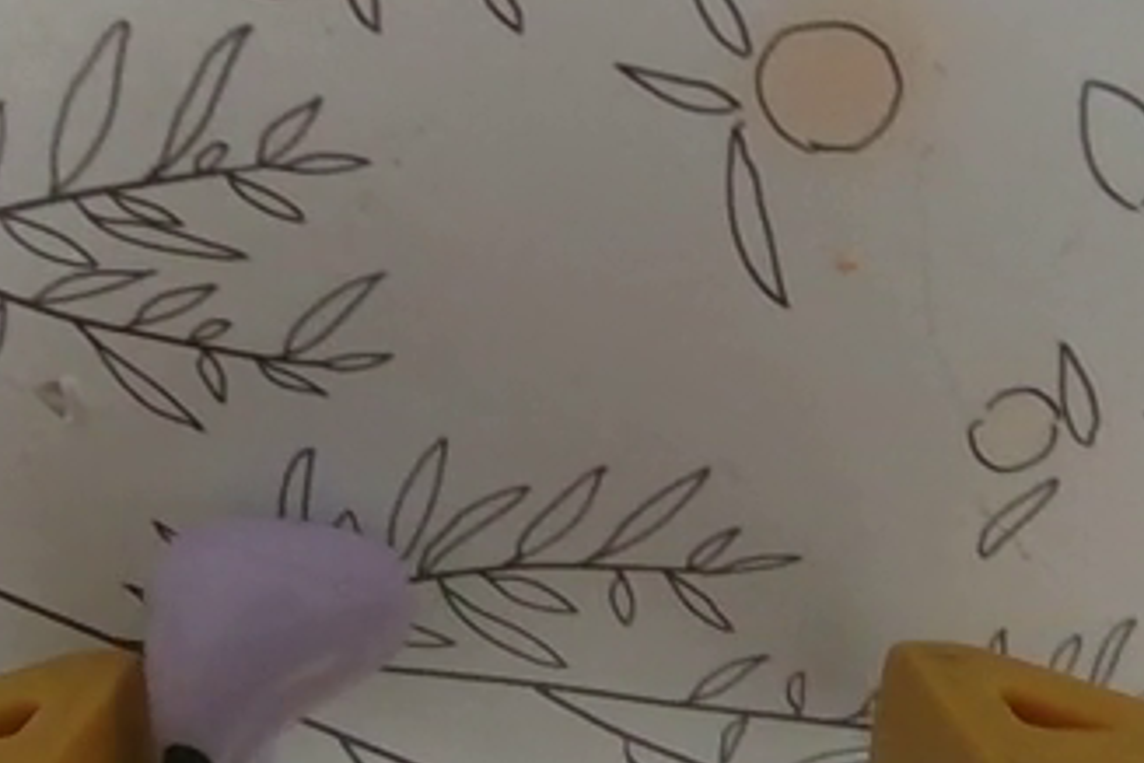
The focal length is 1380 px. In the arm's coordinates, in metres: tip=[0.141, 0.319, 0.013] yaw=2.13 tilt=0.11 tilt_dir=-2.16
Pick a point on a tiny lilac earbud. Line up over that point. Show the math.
Tiny lilac earbud: pixel (278, 614)
Spot straight below the gripper: (521, 694)
Error right in the image ≈ -0.015 m
Error up in the image ≈ 0.013 m
Image right, in the arm's axes = (cos(yaw), sin(yaw)) = (cos(2.13), sin(2.13)) = (-0.531, 0.848)
Image up, in the arm's axes = (-sin(yaw), cos(yaw)) = (-0.848, -0.531)
Move = error right · image right + error up · image up = -0.015 · (-0.531, 0.848) + 0.013 · (-0.848, -0.531) = (-0.003, -0.020) m
New position = tip + move = (0.141, 0.319) + (-0.003, -0.020) = (0.138, 0.299) m
Distance to move = √((-0.003)² + (-0.020)²) = 0.02022 m
Lined up to begin with (within 0.02 m)? 0.02022 ≥ 0.02, so no
